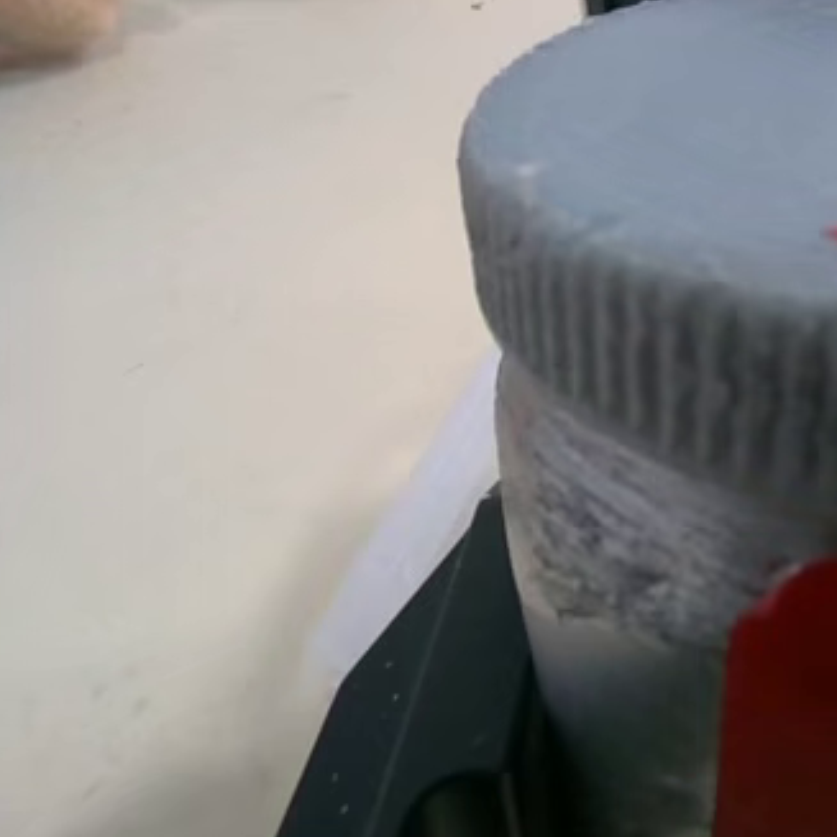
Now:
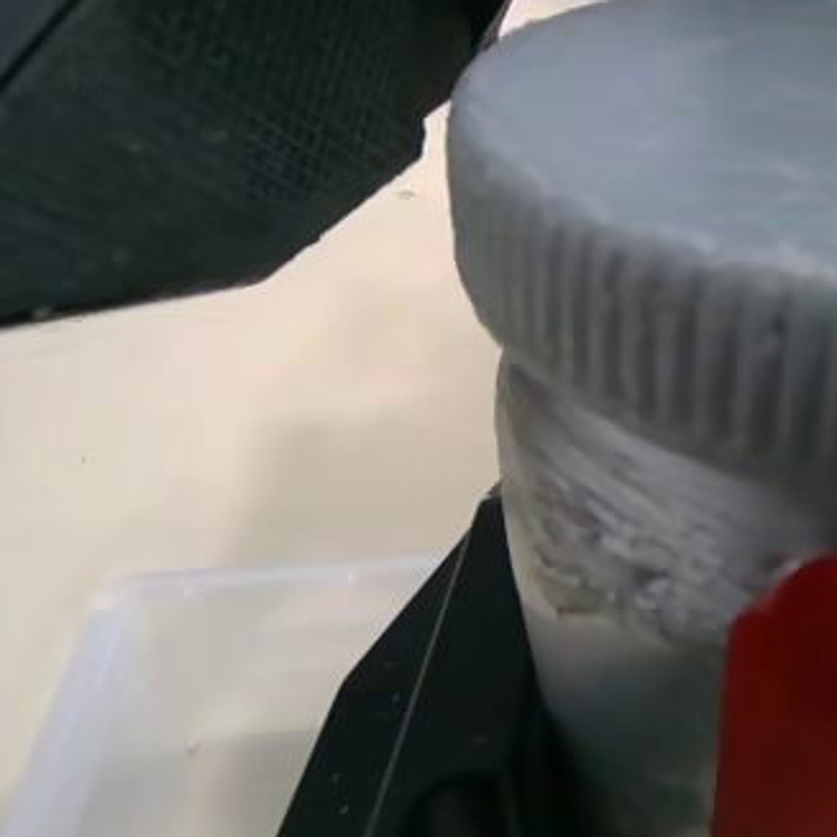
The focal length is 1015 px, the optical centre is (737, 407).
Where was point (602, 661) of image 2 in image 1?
on the gripper
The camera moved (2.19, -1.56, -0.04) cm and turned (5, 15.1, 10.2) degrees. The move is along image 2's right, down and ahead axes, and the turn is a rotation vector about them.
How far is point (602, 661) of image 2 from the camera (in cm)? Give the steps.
Match in image 1: it moves with the camera, so can't triangulate
Estimated depth ≈ 5.7 cm
